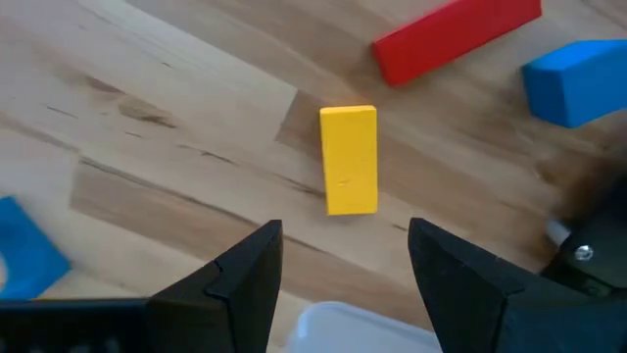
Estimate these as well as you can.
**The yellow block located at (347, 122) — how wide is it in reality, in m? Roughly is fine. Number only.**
0.03

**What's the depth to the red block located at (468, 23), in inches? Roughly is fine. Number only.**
6

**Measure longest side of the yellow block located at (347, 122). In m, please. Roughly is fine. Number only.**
0.06

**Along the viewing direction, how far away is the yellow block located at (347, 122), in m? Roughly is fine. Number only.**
0.17

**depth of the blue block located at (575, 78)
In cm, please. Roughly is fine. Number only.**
15

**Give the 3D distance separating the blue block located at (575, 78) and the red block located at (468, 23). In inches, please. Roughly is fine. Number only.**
2

